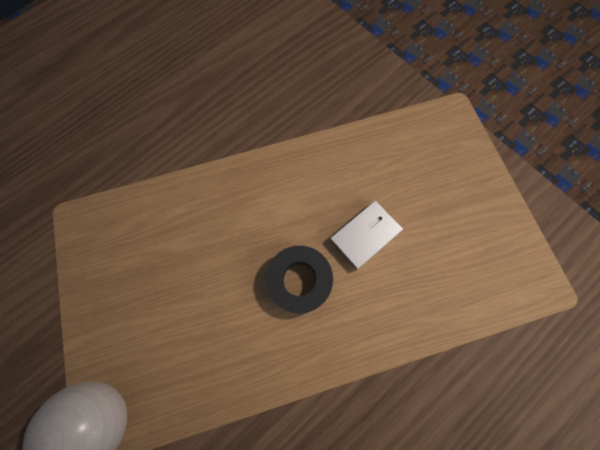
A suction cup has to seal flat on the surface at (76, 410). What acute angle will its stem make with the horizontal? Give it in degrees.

47

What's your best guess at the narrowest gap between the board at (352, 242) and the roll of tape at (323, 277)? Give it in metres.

0.018

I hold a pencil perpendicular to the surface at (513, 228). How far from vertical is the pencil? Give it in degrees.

0

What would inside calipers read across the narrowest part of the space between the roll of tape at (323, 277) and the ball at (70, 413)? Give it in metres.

0.147

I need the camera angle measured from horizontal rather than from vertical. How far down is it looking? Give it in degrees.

74

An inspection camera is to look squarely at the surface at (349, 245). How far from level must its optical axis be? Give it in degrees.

90

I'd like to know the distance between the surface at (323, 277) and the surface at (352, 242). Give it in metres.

0.047

